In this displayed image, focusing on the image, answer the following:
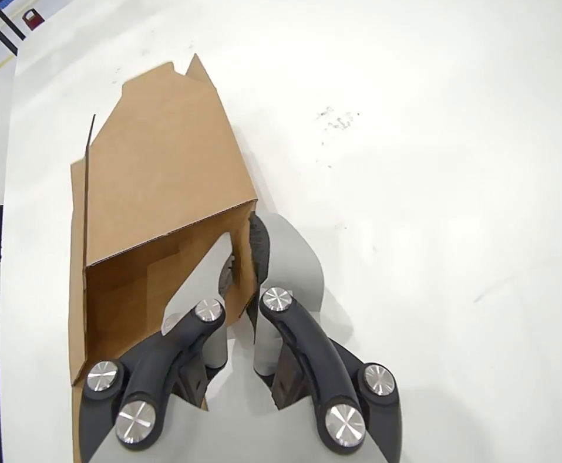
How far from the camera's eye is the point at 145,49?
0.931 feet

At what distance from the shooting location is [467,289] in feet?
0.41

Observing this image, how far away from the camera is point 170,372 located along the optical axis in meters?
0.07

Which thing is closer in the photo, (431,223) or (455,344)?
(455,344)

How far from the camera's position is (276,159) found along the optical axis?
18.0cm

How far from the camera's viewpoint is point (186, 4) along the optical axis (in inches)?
12.02

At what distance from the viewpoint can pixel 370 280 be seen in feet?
0.45

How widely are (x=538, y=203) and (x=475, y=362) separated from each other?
0.08m

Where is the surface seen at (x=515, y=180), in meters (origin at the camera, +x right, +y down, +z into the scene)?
(0.115, -0.025, 0.140)

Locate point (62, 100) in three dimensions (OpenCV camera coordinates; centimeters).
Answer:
(-23.7, -14.2, 27.5)

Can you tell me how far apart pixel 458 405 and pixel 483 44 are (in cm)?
21.2

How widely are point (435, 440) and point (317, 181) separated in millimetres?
130

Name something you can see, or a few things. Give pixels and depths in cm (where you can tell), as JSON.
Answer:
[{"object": "carton", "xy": [158, 163]}, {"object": "desk", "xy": [420, 104], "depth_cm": 17.2}]

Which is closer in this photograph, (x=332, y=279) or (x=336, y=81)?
(x=332, y=279)

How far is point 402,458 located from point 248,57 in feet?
0.91

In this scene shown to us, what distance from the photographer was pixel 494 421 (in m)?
0.10

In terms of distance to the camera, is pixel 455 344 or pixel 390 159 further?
pixel 390 159

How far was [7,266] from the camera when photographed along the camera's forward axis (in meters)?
0.20
